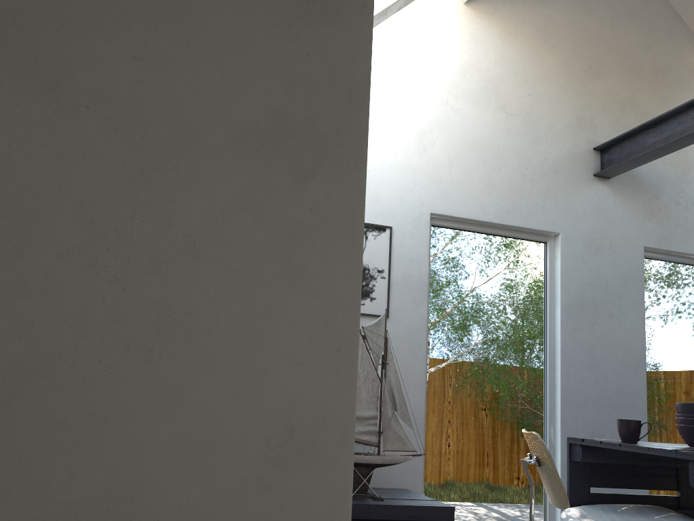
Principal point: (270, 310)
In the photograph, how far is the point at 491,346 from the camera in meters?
3.93

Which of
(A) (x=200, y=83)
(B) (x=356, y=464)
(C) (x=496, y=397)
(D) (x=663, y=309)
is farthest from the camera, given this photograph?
(D) (x=663, y=309)

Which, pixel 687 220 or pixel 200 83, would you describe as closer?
pixel 200 83

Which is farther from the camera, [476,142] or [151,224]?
[476,142]

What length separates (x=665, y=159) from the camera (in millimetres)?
4361

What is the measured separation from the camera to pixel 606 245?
4.14m

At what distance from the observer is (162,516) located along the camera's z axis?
1.50m

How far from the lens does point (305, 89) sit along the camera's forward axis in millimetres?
1737

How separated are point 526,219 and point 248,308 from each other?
3043 mm

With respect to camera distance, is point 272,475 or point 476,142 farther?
point 476,142

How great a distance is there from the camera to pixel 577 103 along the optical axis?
13.9 feet

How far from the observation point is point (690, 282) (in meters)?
4.38

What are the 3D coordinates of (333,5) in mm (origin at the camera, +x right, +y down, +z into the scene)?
(189, -924, 1792)

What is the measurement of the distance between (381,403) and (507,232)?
67.5 inches

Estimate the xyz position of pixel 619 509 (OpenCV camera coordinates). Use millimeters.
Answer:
(1633, 939, 2815)

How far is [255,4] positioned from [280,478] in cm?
135

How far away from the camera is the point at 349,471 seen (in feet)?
5.36

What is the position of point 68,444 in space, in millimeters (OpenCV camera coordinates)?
(-513, 329, 1468)

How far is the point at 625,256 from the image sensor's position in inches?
164

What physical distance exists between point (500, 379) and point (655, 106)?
7.96 feet

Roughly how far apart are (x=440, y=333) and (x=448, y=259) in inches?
19.7

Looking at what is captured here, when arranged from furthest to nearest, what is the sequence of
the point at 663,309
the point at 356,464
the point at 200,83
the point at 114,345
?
the point at 663,309 > the point at 356,464 > the point at 200,83 > the point at 114,345

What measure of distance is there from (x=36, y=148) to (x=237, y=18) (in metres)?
0.69
